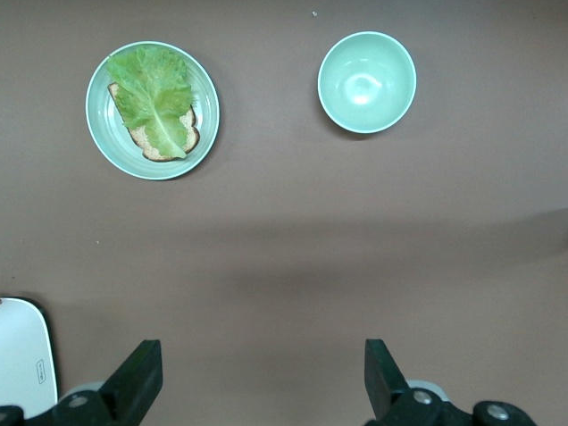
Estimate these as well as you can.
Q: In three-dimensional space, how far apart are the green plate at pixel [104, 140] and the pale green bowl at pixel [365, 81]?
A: 403mm
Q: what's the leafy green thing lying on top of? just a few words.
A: a slice of bread
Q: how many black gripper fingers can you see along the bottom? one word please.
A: two
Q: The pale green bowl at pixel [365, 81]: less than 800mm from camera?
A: yes
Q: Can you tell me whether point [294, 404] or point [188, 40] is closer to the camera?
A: point [188, 40]
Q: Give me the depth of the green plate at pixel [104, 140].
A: 526mm
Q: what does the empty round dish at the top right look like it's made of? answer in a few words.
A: glazed ceramic or plastic
